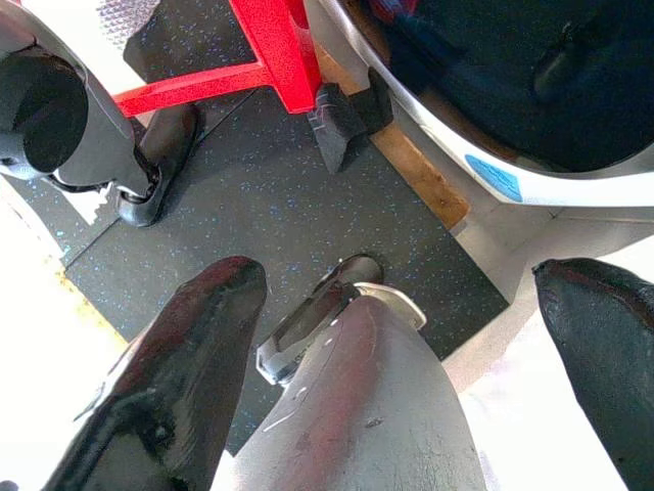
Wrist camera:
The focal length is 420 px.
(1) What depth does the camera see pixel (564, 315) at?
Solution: 90 mm.
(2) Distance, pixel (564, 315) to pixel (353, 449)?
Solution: 61 mm.
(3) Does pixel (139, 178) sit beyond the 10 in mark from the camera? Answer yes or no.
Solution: Yes.
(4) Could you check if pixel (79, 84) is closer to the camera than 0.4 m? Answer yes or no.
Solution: Yes.
